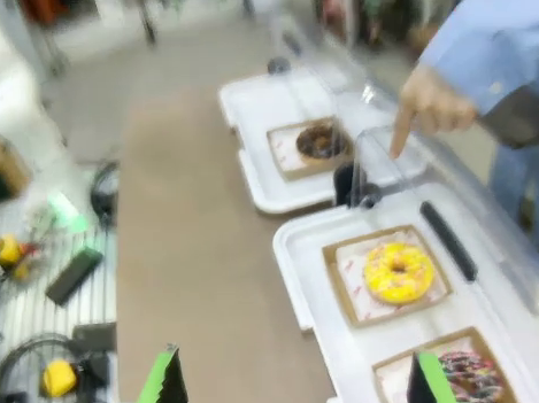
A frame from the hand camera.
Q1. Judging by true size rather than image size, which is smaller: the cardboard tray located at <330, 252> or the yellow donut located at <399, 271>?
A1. yellow donut

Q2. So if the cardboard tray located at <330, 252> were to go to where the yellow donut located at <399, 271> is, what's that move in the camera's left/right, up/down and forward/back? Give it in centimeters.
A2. right by 9, down by 3, back by 4

